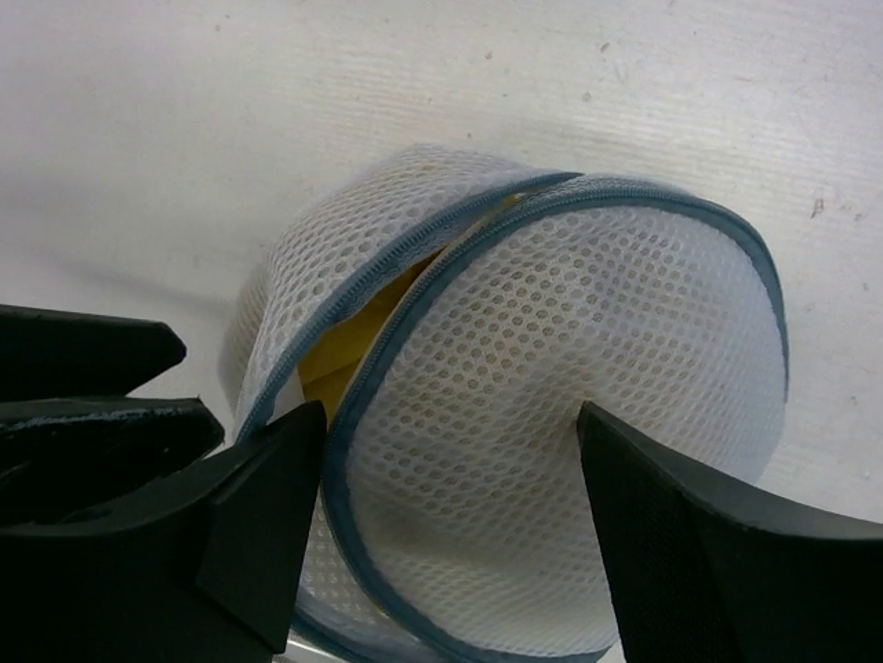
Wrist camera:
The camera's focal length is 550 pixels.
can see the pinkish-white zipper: N
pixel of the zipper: <391, 333>
